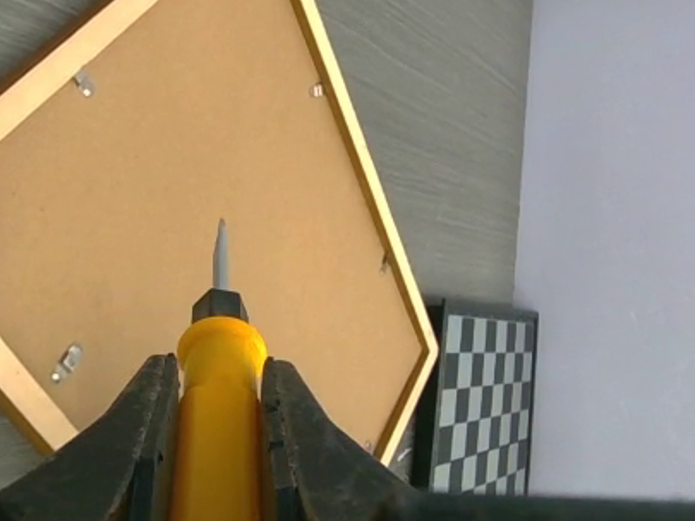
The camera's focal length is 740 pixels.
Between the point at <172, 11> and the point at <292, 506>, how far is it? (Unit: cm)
37.9
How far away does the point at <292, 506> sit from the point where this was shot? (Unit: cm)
7.4
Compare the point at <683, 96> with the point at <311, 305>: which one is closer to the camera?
point at <311, 305>
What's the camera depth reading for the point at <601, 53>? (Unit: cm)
95.5
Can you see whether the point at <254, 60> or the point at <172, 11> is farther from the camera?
point at <254, 60>
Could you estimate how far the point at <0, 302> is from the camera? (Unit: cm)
31.6
